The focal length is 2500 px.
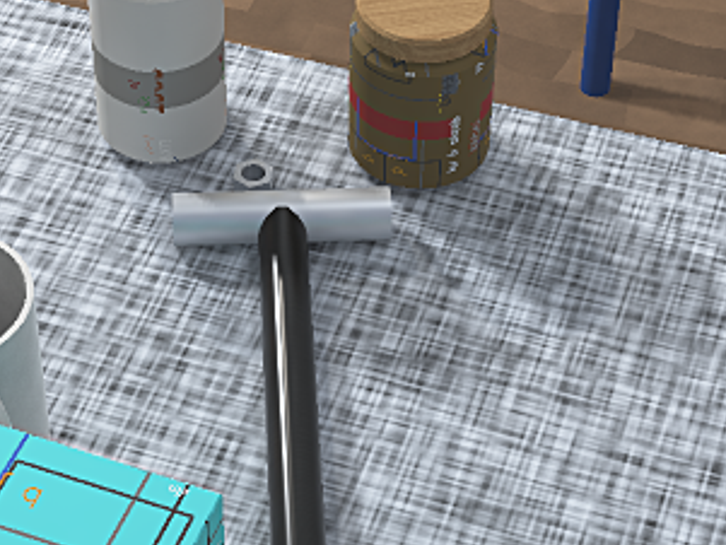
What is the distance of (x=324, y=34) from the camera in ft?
7.827

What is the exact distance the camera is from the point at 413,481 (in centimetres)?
116.5

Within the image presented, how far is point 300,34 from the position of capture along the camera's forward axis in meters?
2.385

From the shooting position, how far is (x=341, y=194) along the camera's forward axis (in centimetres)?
125.9

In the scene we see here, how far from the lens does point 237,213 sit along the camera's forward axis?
1.252m
